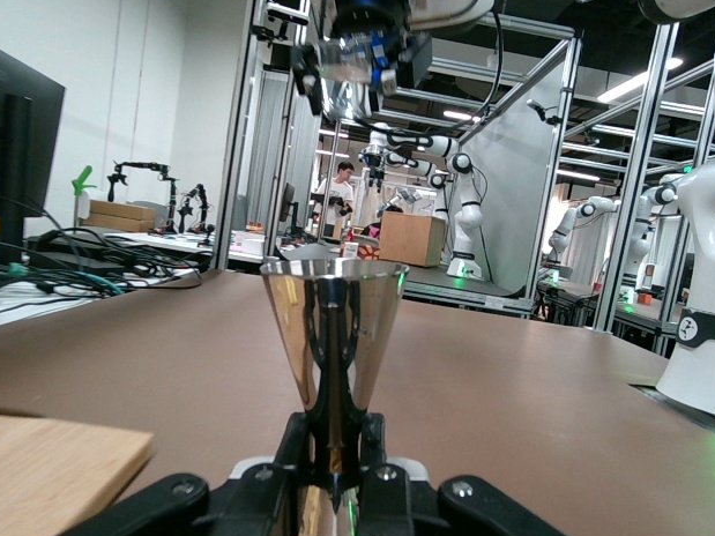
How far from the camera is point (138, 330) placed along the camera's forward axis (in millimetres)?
637

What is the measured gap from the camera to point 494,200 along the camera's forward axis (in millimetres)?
2754

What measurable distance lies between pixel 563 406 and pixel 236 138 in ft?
3.623

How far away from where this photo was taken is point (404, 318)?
3.532 feet

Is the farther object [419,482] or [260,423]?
[260,423]

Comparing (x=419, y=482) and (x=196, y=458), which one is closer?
(x=419, y=482)

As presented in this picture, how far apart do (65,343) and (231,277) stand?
73.9 centimetres

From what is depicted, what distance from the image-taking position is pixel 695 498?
399 millimetres

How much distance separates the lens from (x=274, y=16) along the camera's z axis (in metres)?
1.227

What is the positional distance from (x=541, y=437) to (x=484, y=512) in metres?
0.440

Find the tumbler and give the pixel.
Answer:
[347,69]

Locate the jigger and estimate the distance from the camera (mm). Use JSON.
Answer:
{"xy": [334, 324], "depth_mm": 121}

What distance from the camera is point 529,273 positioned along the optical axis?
199.9cm

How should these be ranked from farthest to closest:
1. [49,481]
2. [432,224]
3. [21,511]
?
1. [432,224]
2. [49,481]
3. [21,511]

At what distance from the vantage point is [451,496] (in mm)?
106

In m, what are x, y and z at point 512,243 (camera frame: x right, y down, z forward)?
(0.817, -0.131, 2.348)

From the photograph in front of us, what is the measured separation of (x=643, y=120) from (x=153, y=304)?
4.531 feet

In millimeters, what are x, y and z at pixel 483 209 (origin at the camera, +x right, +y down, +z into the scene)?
(828, -384, 2930)

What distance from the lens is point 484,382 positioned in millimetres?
648
